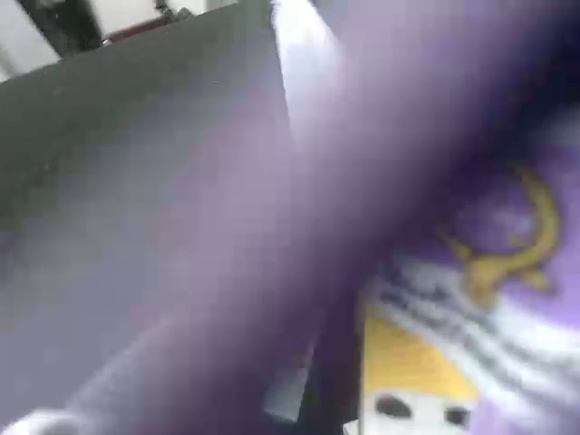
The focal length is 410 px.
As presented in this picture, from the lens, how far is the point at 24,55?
43.5 cm

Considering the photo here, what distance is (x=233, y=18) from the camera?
38.5cm
